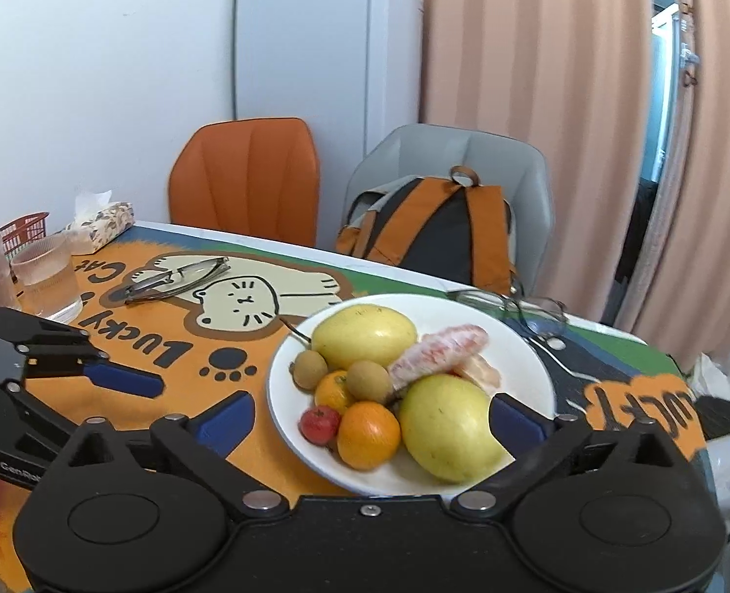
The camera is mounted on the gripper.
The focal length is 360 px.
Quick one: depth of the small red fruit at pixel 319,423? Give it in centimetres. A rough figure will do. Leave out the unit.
21
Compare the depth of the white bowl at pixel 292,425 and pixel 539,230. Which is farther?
pixel 539,230
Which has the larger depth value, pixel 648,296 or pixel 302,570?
pixel 648,296
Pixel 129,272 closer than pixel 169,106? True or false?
true
